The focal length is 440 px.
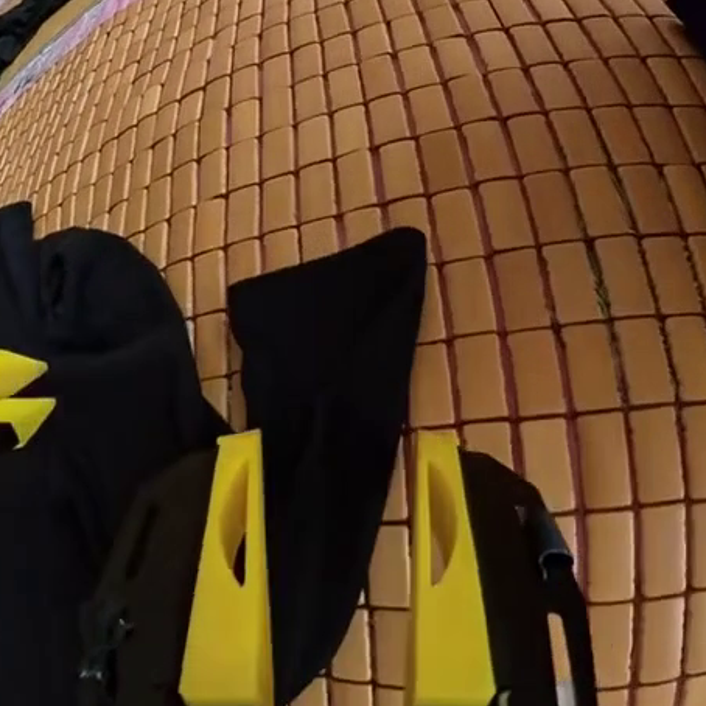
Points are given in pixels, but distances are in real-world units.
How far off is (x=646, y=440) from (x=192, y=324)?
257 millimetres

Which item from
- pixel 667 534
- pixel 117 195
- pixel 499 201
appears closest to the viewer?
pixel 667 534

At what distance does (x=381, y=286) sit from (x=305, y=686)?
214 mm

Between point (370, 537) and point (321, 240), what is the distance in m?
0.162

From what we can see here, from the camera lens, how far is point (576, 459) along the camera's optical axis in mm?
175

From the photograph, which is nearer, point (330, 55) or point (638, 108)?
point (638, 108)

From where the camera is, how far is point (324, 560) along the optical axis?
0.636ft

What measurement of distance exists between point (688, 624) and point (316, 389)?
21.6 cm

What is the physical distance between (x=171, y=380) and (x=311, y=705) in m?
0.207

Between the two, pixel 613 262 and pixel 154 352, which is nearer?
pixel 613 262

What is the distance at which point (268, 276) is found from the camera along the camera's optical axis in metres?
0.247

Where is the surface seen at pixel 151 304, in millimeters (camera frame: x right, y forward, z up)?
(-132, 272, 36)

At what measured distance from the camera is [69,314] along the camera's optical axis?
28.5 cm

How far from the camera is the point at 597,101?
0.208 m

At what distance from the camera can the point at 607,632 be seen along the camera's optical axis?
0.489 feet

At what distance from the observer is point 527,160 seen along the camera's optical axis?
21.5cm

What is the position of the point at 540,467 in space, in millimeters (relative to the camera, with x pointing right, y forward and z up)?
(84, 179, -48)

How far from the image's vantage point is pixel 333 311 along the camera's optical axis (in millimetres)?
229

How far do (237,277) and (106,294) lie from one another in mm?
107

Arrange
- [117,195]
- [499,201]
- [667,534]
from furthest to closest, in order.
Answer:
[117,195] > [499,201] > [667,534]

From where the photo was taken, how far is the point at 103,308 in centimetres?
28.1

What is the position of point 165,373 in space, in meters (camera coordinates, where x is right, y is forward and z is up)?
(-0.116, 0.255, -0.010)

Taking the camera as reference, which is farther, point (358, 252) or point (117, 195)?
point (117, 195)
